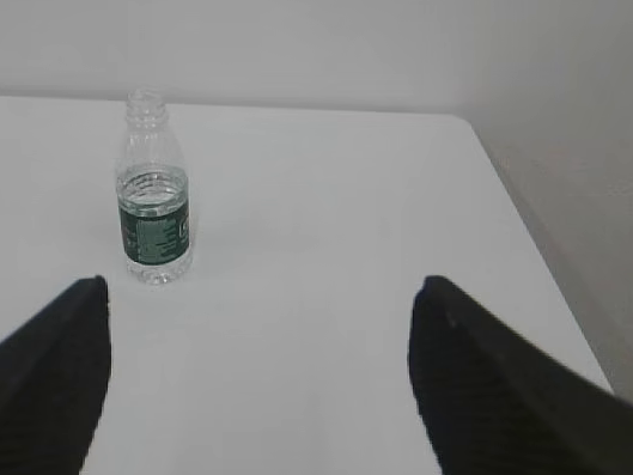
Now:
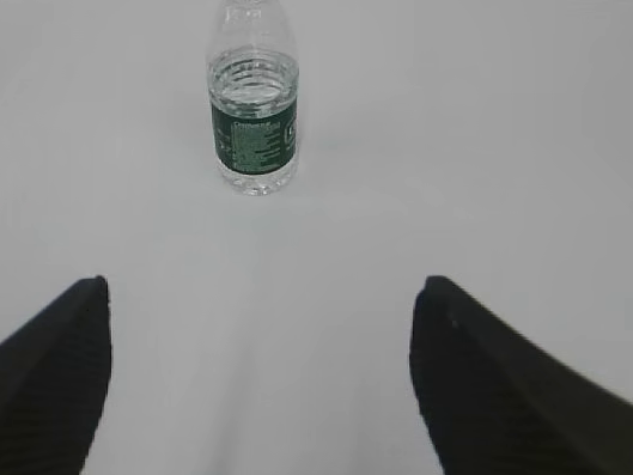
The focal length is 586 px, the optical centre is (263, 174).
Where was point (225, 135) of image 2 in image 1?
[131, 233]
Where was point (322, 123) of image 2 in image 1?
[211, 223]
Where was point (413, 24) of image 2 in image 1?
[280, 144]
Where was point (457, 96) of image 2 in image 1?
[316, 197]
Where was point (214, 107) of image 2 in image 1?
[122, 209]
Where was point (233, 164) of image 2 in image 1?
[138, 257]
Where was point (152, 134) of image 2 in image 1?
[66, 241]
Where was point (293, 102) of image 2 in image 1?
[185, 203]
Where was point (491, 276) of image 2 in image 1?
[346, 329]
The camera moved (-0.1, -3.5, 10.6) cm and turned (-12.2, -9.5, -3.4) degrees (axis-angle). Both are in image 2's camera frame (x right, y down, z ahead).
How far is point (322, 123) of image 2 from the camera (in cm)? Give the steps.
Same point in image 1: (211, 223)
Lens distortion: small
With the camera's turn undone = (211, 223) rotated by (12.2, 9.5, 3.4) degrees = (310, 97)
Disparity in y = 97 - 123 = -26 px
Pixels from centre = 97 - 174 = -77 px
Depth = (focal length · move down - pixels from centre · move ahead) / disparity = (586 · (-3.5) - (-77) · 10.6) / (-26) = (-2051 - (-816.2)) / (-26) = -1234.8 / (-26) = 47.5 cm
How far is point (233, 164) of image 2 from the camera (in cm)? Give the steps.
Same point in image 1: (138, 257)
Lens distortion: small
With the camera's turn undone = (138, 257) rotated by (12.2, 9.5, 3.4) degrees = (237, 126)
Disparity in y = 126 - 164 = -38 px
Pixels from centre = 126 - 174 = -48 px
Depth = (focal length · move down - pixels from centre · move ahead) / disparity = (586 · (-3.5) - (-48) · 10.6) / (-38) = (-2051 - (-508.8)) / (-38) = -1542.2 / (-38) = 40.6 cm
